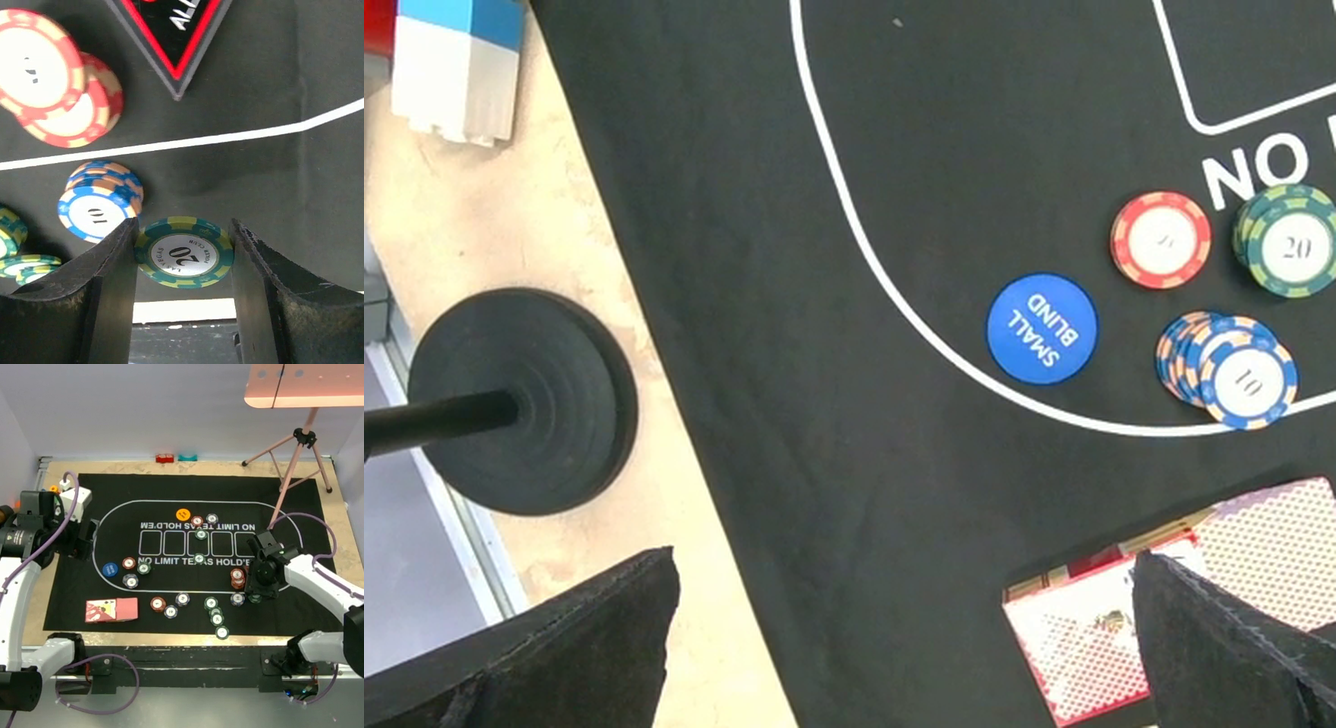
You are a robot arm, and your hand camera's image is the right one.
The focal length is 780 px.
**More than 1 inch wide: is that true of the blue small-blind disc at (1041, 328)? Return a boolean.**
True

